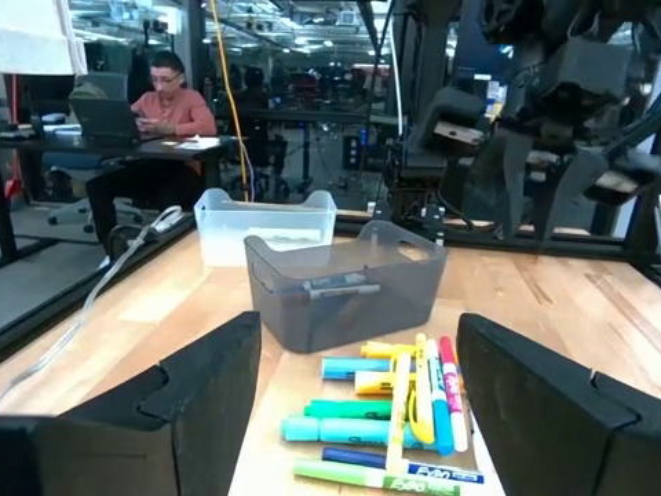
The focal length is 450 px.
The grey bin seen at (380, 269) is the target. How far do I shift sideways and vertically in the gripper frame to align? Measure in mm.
To center the grey bin seen at (380, 269) on the tool axis, the gripper moves 48 millimeters to the right and 105 millimeters down.
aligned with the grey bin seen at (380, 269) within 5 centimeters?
No
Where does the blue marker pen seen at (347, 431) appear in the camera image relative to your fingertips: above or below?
The blue marker pen seen at (347, 431) appears below the fingertips in the camera image.
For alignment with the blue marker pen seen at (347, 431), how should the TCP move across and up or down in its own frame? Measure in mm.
It's 9 millimeters to the right and 170 millimeters down.
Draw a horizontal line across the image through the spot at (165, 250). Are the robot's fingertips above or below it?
The robot's fingertips appear below the spot at (165, 250) in the image.
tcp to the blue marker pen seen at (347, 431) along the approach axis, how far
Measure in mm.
Looks like 155 millimeters.
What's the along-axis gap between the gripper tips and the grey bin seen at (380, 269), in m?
Around 0.299 meters to go.
